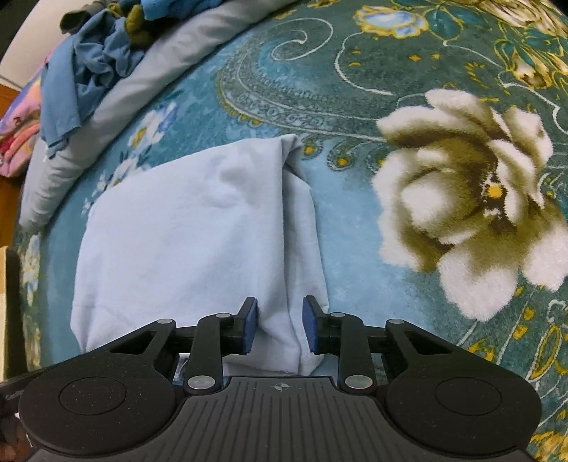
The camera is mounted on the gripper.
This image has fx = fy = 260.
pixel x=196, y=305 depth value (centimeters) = 15
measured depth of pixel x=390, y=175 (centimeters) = 16
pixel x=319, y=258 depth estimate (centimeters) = 16
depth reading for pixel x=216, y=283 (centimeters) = 15
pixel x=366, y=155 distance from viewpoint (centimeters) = 17
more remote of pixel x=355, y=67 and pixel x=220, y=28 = pixel x=220, y=28
